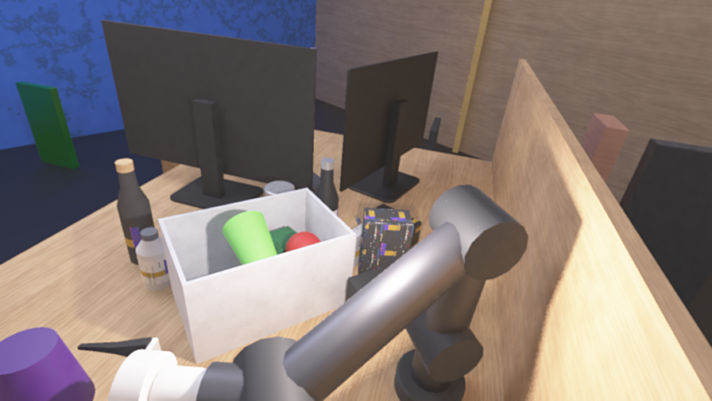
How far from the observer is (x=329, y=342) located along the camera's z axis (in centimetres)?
40.2

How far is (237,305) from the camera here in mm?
637

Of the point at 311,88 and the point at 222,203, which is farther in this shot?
the point at 222,203

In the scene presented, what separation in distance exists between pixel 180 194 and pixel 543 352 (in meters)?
0.98

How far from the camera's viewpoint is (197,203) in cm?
106.9

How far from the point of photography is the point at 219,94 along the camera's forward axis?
978 mm

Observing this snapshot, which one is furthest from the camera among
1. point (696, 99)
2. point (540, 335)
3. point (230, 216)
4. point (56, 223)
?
point (696, 99)

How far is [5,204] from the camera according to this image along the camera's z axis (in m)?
2.09

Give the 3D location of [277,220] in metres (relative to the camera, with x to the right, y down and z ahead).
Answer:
(-0.170, 0.044, 0.846)

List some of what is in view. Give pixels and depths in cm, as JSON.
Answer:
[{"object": "monitor", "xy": [216, 107], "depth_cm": 99.3}, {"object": "bottle", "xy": [152, 260], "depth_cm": 75.0}, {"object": "cup", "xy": [249, 237], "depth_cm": 67.8}]

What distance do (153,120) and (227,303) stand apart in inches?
27.28

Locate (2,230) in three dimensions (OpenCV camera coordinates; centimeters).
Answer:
(-171.5, 14.5, 188.9)

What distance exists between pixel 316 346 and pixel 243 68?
0.74 m

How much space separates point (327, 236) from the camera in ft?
2.64

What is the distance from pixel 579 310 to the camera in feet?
1.36

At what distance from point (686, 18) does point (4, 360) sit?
2.98 m

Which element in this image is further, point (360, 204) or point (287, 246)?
point (360, 204)

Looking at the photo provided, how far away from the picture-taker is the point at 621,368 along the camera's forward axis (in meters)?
0.31
